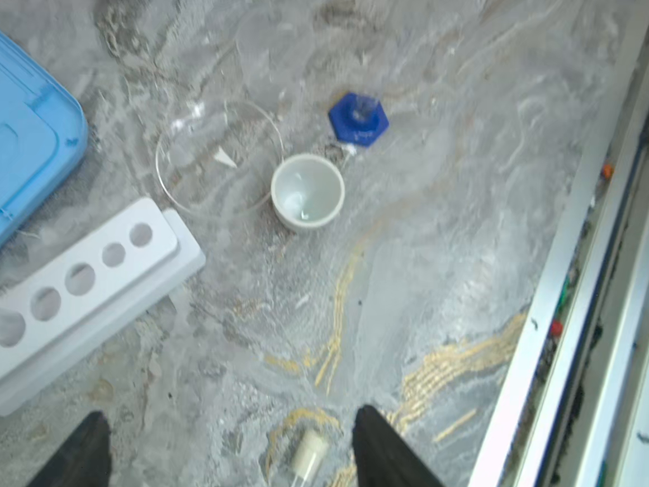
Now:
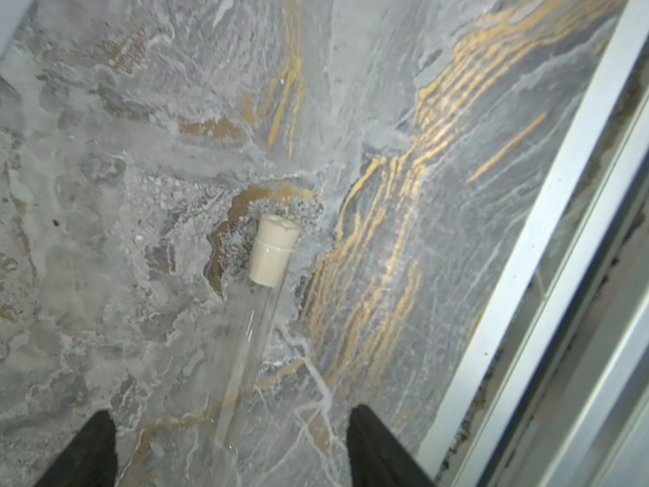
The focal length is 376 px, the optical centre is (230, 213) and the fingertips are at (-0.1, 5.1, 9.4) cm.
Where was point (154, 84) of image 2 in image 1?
[256, 328]
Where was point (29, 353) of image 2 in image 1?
out of view
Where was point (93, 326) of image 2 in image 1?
[169, 482]
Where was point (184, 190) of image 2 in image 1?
[259, 397]
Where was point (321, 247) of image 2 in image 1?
[340, 462]
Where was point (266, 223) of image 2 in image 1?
[309, 434]
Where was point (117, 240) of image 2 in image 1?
[207, 419]
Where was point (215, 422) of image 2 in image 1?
out of view
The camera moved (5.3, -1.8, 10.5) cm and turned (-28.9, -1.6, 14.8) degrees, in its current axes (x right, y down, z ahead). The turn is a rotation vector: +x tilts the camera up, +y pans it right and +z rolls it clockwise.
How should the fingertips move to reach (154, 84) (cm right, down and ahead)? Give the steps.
In image 1: (256, 328)
Lens distortion: small
With the camera's turn undone = (256, 328) rotated by (28.9, 1.6, -14.8) degrees = (270, 124)
Shift in x = 270 - 154 = 116 px
Pixels from centre = 270 - 230 = 40 px
Depth = (focal length · move right - pixels from centre · move ahead) / shift = (376 · 5.3 - 40 · 10.5) / 116 = (1992.8 - 420) / 116 = 1572.8 / 116 = 13.6 cm
Right of the camera ≈ -2.7 cm
Down from the camera ≈ -4.4 cm
Offset = (right, down, depth) - fingertips = (-2.7, -4.4, 13.6) - (-0.1, 5.1, 9.4) = (-2.6, -9.5, 4.2) cm
Would closing now pinch that exact spot? no
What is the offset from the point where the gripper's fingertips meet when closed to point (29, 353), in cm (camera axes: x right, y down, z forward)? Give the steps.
In image 1: out of view, so can't triangulate
Estimated depth ≈ 16.5 cm
Right of the camera ≈ -8.8 cm
Down from the camera ≈ 5.7 cm
Offset = (right, down, depth) - fingertips = (-8.8, 5.7, 16.5) - (-0.1, 5.1, 9.4) = (-8.7, 0.6, 7.1) cm
Would closing now pinch that exact spot? no
